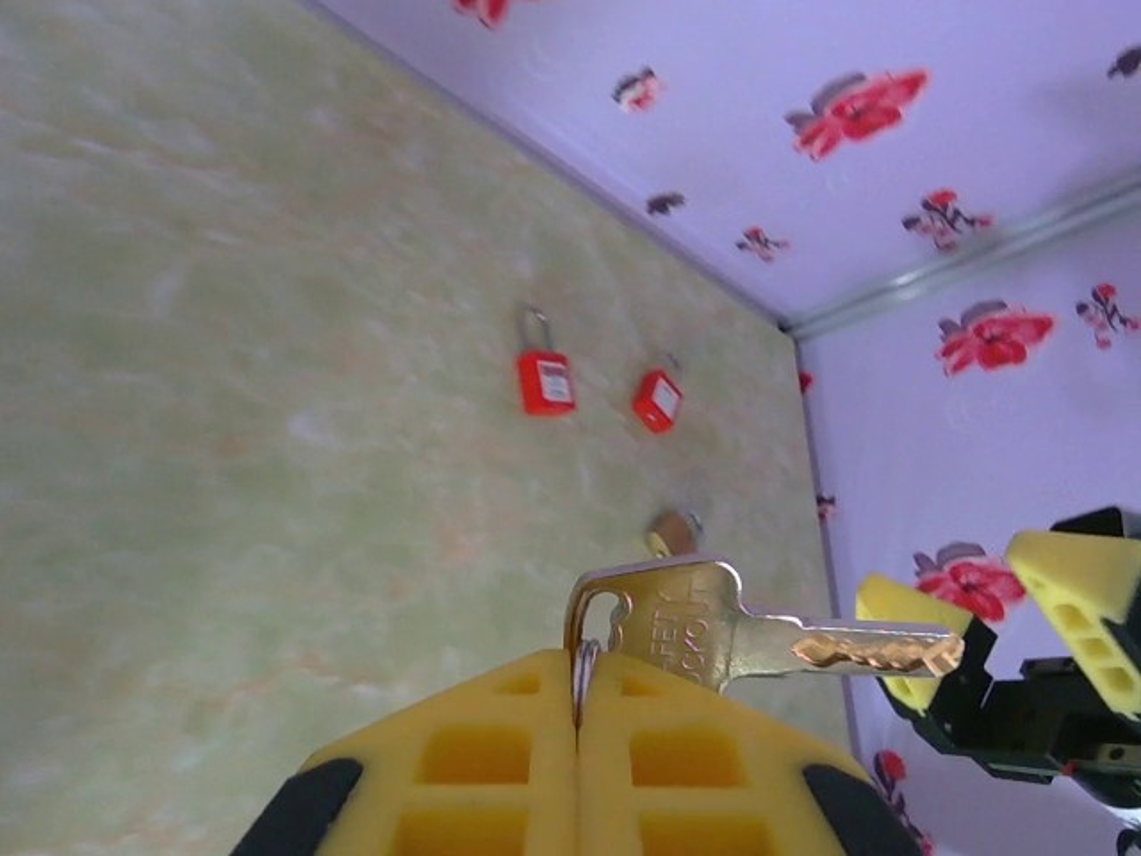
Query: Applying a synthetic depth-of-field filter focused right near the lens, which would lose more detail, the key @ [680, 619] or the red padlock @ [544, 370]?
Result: the red padlock
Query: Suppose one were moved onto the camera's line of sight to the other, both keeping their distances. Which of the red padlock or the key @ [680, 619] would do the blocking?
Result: the key
